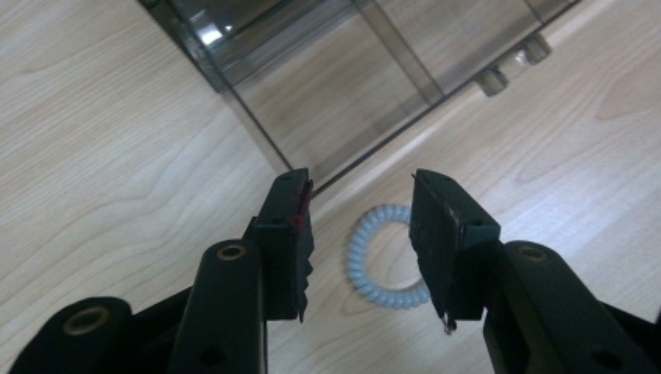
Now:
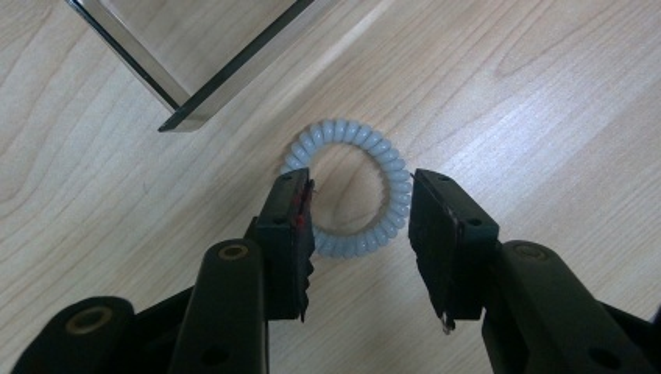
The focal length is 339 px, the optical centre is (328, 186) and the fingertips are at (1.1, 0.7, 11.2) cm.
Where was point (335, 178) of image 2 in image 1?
[391, 248]
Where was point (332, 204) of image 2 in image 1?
[386, 267]
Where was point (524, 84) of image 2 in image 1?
[538, 190]
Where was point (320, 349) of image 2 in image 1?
out of view
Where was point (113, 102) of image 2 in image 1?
[244, 174]
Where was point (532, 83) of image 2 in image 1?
[545, 189]
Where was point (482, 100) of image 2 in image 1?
[505, 199]
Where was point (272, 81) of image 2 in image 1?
[351, 173]
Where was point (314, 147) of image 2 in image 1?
[378, 222]
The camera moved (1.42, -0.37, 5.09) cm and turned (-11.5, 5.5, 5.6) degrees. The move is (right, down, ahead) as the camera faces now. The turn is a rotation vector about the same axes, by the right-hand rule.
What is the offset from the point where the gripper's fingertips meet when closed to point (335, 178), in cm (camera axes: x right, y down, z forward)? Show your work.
Same point in image 1: (391, 248)
Lens distortion: small
Without the rotation = (391, 248) rotated by (11.5, -5.5, -5.6) degrees = (359, 174)
Disparity in x = 359 - 335 = 24 px
Pixels from centre = 359 - 328 = 31 px
Depth = (focal length × move right - pixels from centre × move ahead) / disparity = (339 × 1.42 - 31 × 5.09) / 24 = (481.38 - 157.79) / 24 = 323.59 / 24 = 13.5 cm
Right of the camera = (x - centre x) × depth / focal length = (335 - 328) × 13.5 / 339 = 0.3 cm
Down from the camera = (y - centre y) × depth / focal length = (178 - 186) × 13.5 / 339 = -0.3 cm
From the fingertips = (right, down, depth) - fingertips = (0.3, -0.3, 13.5) - (1.1, 0.7, 11.2) = (-0.8, -1.0, 2.3) cm
Would the fingertips close on that exact spot? no
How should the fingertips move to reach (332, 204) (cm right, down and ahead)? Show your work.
Same point in image 1: (386, 267)
Lens distortion: small
Without the rotation = (386, 267) rotated by (11.5, -5.5, -5.6) degrees = (356, 193)
Disparity in x = 356 - 332 = 24 px
Pixels from centre = 356 - 328 = 28 px
Depth = (focal length × move right - pixels from centre × move ahead) / disparity = (339 × 1.42 - 28 × 5.09) / 24 = (481.38 - 142.52) / 24 = 338.86 / 24 = 14.1 cm
Right of the camera = (x - centre x) × depth / focal length = (332 - 328) × 14.1 / 339 = 0.2 cm
Down from the camera = (y - centre y) × depth / focal length = (204 - 186) × 14.1 / 339 = 0.7 cm
From the fingertips = (right, down, depth) - fingertips = (0.2, 0.7, 14.1) - (1.1, 0.7, 11.2) = (-0.9, 0.0, 2.9) cm
Would the fingertips close on that exact spot? no
